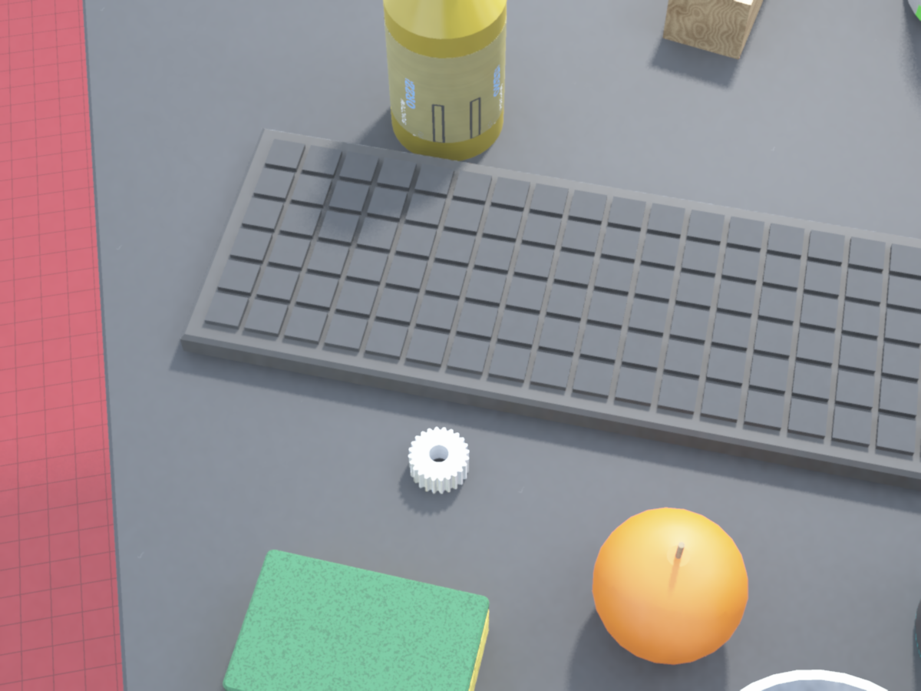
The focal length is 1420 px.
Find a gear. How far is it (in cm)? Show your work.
Pixel: (439, 449)
Opposite edges: (439, 430), (439, 490)
Span in the image = 490 - 430 = 60 px
Real span ~ 2.7 cm
Depth = focal length * real span / span in the image = 1420 * 2.7 / 60 = 63.9 cm
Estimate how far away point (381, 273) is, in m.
0.663
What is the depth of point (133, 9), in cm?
78.1
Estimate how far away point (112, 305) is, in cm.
67.5
